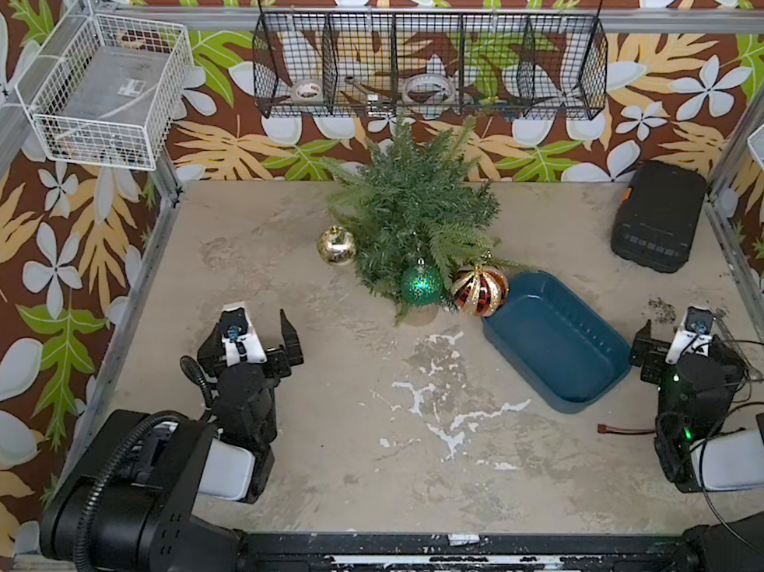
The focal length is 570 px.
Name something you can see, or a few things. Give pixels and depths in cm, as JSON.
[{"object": "white wire square basket", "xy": [110, 89], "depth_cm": 87.5}, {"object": "black plastic case", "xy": [658, 211], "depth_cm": 115.0}]
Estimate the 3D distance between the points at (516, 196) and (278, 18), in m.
0.601
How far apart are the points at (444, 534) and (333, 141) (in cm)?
76.0
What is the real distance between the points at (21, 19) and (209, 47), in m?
0.287
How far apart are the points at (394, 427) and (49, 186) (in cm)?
64.5
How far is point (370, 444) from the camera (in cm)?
88.7
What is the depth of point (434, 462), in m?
0.871
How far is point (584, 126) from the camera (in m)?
1.157
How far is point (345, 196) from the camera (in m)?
0.736
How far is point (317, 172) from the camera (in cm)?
124.6
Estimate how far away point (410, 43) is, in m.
0.975
